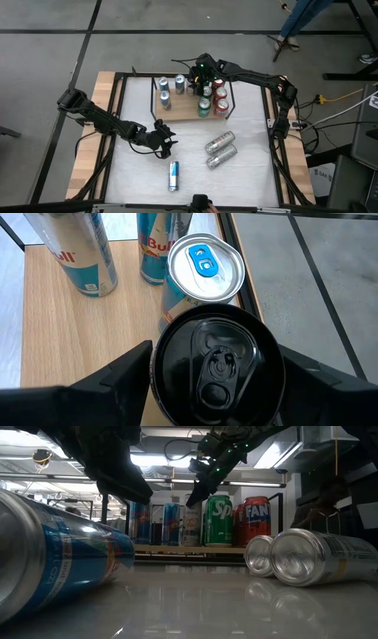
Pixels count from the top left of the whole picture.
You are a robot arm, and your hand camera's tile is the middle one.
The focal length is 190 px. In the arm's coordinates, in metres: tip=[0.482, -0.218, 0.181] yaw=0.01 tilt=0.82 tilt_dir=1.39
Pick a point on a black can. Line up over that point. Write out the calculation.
Black can: at (215, 360)
Spot straight below the gripper: (207, 352)
Gap right in the image ≈ -0.004 m
Gap up in the image ≈ -0.011 m
Image right, in the arm's axes = (cos(yaw), sin(yaw)) = (cos(0.01), sin(0.01)) = (1.000, 0.010)
Image up, in the arm's axes = (-sin(yaw), cos(yaw)) = (-0.010, 1.000)
Move = gap right * image right + gap up * image up = -0.004 * (1.000, 0.010) + (-0.011) * (-0.010, 1.000) = (-0.004, -0.011) m
Target = tip + move = (0.482, -0.218) + (-0.004, -0.011) = (0.478, -0.229) m
Distance to move = sqrt((-0.004)^2 + (-0.011)^2) = 0.012 m
Lined up to begin with (within 0.02 m)? 0.012 < 0.02, so yes
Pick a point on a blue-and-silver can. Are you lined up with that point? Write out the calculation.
Blue-and-silver can: at (203, 263)
Spot straight below the gripper: (207, 352)
Gap right in the image ≈ -0.002 m
Gap up in the image ≈ 0.057 m
Image right, in the arm's axes = (cos(yaw), sin(yaw)) = (cos(0.01), sin(0.01)) = (1.000, 0.010)
Image up, in the arm's axes = (-sin(yaw), cos(yaw)) = (-0.010, 1.000)
Move = gap right * image right + gap up * image up = -0.002 * (1.000, 0.010) + 0.057 * (-0.010, 1.000) = (-0.003, 0.057) m
Target = tip + move = (0.482, -0.218) + (-0.003, 0.057) = (0.479, -0.161) m
Distance to move = sqrt((-0.003)^2 + 0.057^2) = 0.057 m
Lined up (within 0.02 m)? 0.057 >= 0.02, so no
